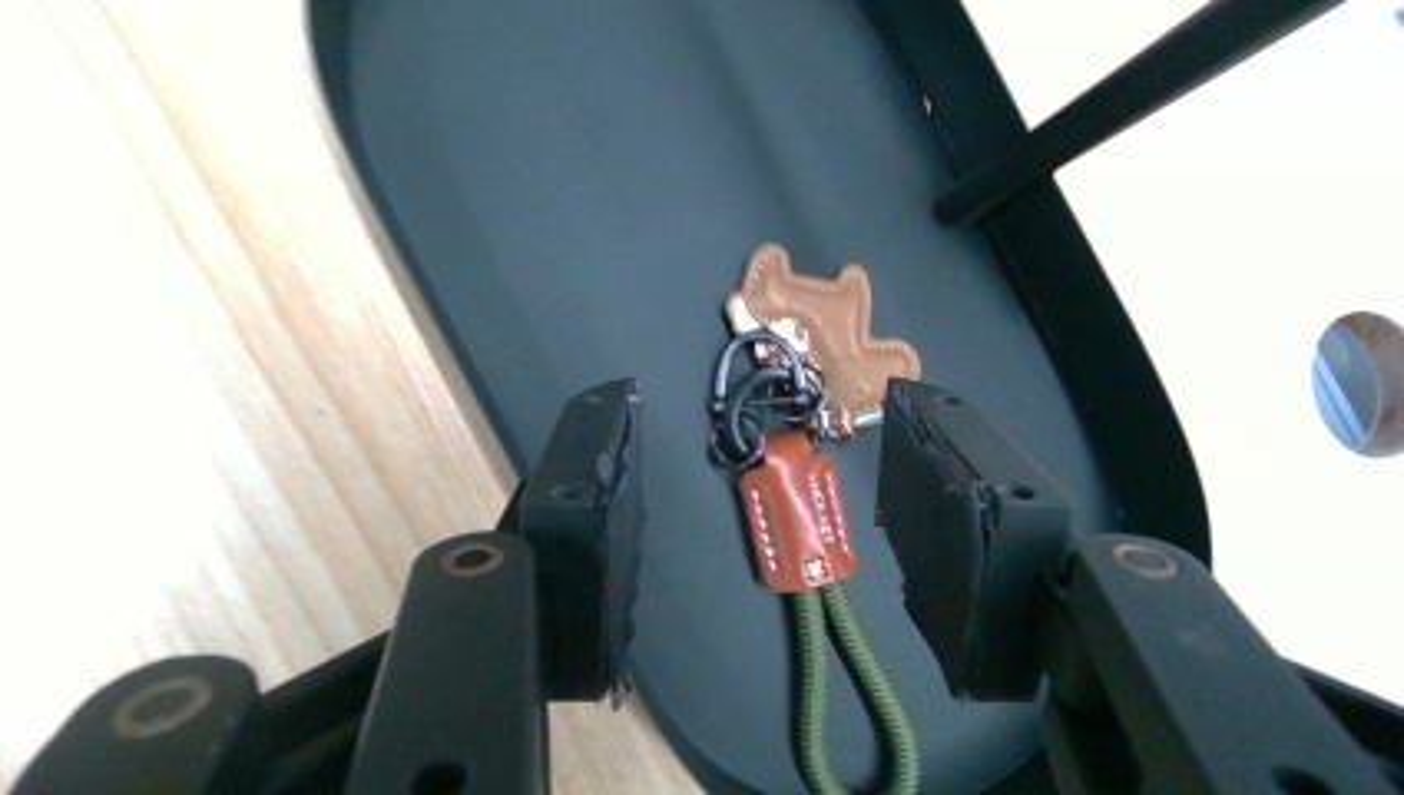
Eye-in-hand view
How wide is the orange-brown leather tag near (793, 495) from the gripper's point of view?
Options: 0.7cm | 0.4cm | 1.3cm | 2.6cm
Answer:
2.6cm
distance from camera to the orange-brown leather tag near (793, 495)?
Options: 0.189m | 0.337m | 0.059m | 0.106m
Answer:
0.189m
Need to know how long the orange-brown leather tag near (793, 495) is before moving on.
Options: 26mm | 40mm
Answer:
40mm
